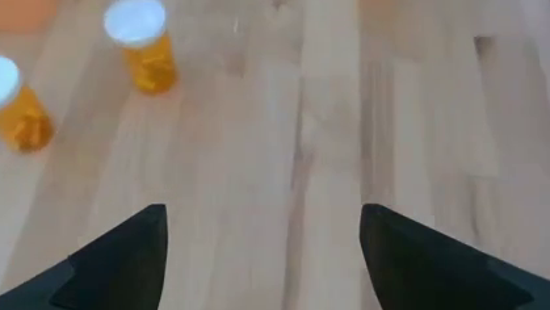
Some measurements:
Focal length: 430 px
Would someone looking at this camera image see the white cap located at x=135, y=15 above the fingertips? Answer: Yes.
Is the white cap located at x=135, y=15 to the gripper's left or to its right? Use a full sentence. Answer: With the gripper as reference, the white cap located at x=135, y=15 sits to the left.
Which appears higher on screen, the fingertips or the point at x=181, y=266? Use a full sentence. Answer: In the image, the fingertips appear higher than the point at x=181, y=266.
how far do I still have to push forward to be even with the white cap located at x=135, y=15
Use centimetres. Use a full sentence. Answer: Ignoring sideways offset, the white cap located at x=135, y=15 is ahead of the fingertips along the approach axis by 22.3 cm.
